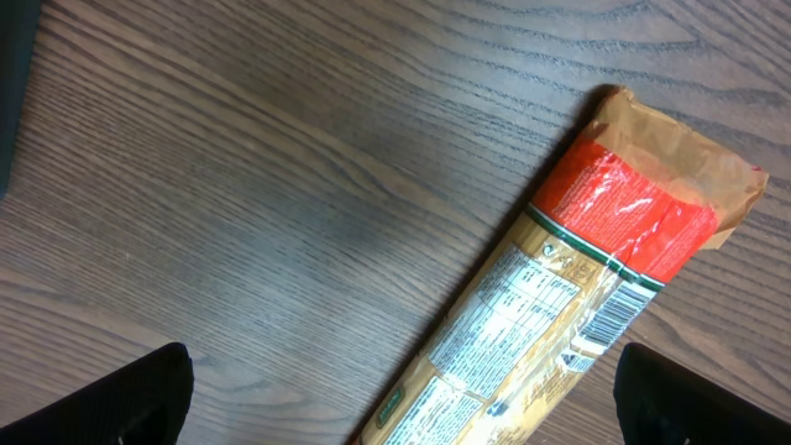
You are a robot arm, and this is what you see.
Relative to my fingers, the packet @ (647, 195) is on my right.
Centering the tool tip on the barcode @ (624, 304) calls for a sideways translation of 11.6 centimetres right.
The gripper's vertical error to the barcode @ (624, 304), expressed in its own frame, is 5.3 centimetres down.
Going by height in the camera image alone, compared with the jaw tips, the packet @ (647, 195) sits higher.
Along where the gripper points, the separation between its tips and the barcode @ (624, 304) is 9.3 centimetres.
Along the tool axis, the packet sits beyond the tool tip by 9.5 centimetres.
